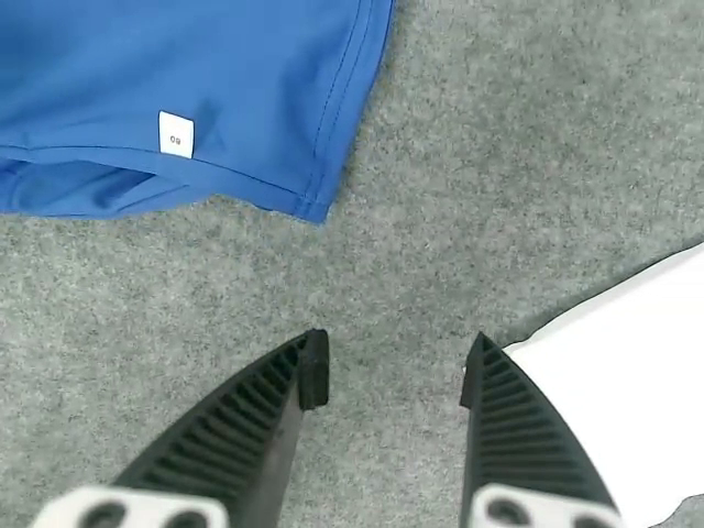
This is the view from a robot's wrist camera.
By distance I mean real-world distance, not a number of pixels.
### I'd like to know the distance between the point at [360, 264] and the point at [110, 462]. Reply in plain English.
I'd say 0.170 metres.

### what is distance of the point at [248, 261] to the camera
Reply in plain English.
Depth: 0.259 metres.

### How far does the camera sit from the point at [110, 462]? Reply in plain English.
Approximately 0.265 metres.

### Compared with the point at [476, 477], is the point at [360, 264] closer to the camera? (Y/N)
N

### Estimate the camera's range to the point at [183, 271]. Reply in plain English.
Roughly 0.255 metres from the viewpoint.

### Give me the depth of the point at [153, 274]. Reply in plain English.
I'd say 0.253 metres.

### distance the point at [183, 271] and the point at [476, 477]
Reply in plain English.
Just about 0.207 metres.

